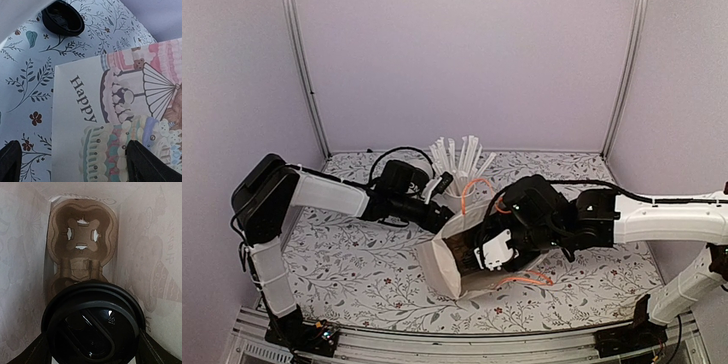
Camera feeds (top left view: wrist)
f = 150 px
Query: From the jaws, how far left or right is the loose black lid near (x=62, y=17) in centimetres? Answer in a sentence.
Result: The sideways correction needed to align the end effector with the loose black lid near (x=62, y=17) is 2.2 centimeters left.
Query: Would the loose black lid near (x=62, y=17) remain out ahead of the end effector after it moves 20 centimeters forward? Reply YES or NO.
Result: YES
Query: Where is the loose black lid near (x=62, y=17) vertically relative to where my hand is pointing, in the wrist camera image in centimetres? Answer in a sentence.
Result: The gripper-frame vertical offset from the gripper line to the loose black lid near (x=62, y=17) comes out to 6.5 centimeters up.
